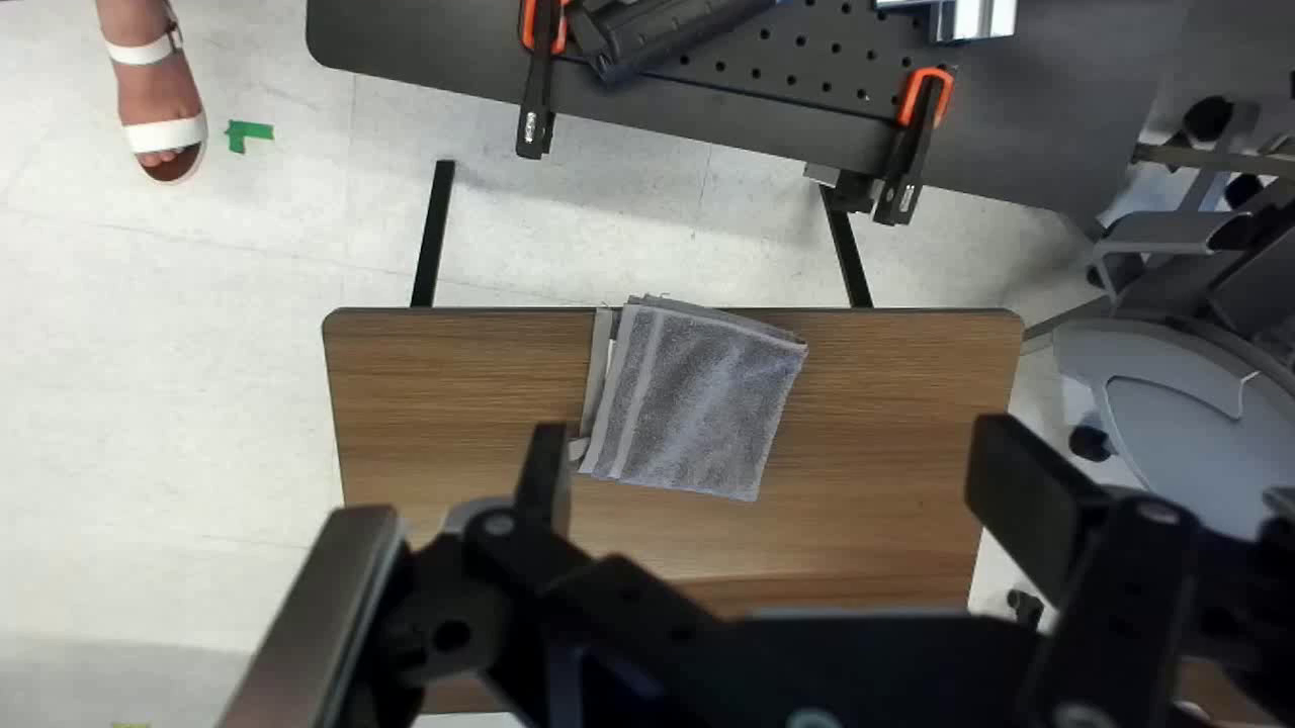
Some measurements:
Hey, which is nearer the camera, the black table at pixel (425,40) or the towel at pixel (702,400)?
=> The closer one is the black table.
How wide should I open the fingers to get around the towel at pixel (702,400)?
=> I'd estimate 6.9 inches.
At what distance from the camera does the bench at pixel (869,456) appear?
=> 27.5 inches.
